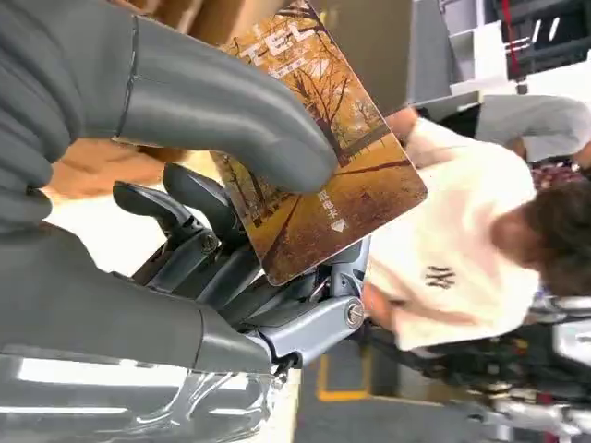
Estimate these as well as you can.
Comparing the surface at (92, 161) with the surface at (352, 18), the object at greater depth is the surface at (352, 18).
Looking at the surface at (395, 49) and the surface at (358, 32), what sits nearer the lens is the surface at (395, 49).
Comparing the surface at (378, 45) with the surface at (67, 176), the nearer to the camera is the surface at (67, 176).
From where the picture was taken, the surface at (371, 53) is about 16.6 inches away.
The Euclidean distance from the surface at (395, 49) to the surface at (371, 53) measures 1.4 inches.
